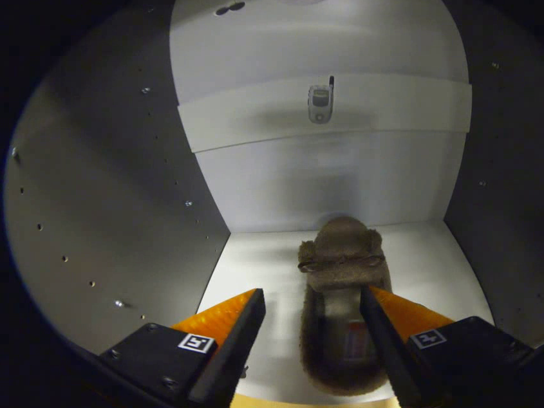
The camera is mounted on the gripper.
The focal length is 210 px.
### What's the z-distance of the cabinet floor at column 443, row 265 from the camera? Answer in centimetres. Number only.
17.8

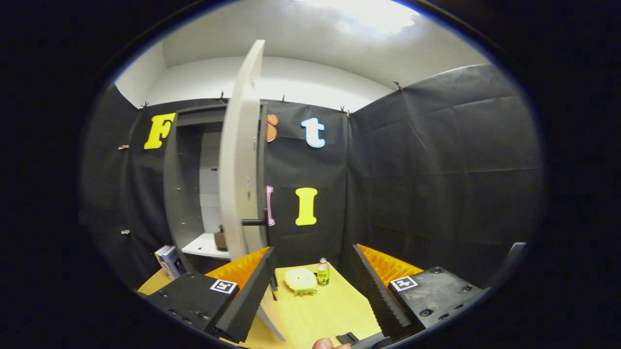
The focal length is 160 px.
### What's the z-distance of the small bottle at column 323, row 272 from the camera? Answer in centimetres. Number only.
66.3

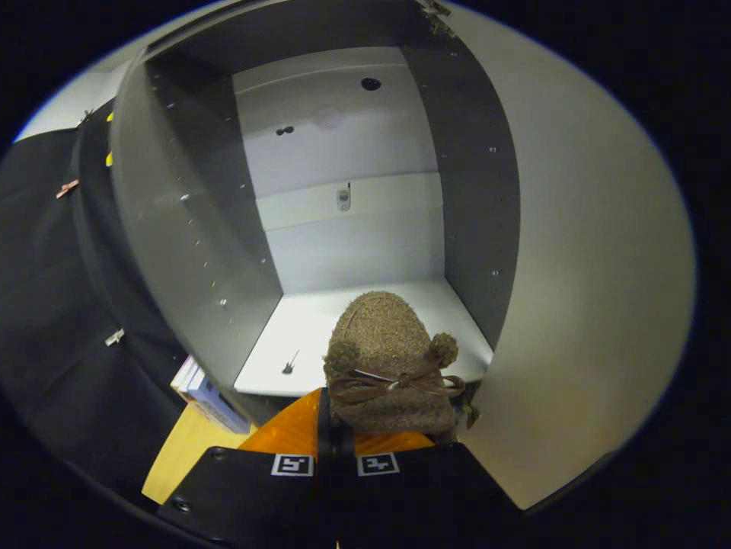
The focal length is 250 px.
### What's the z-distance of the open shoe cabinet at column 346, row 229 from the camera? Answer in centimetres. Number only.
45.4

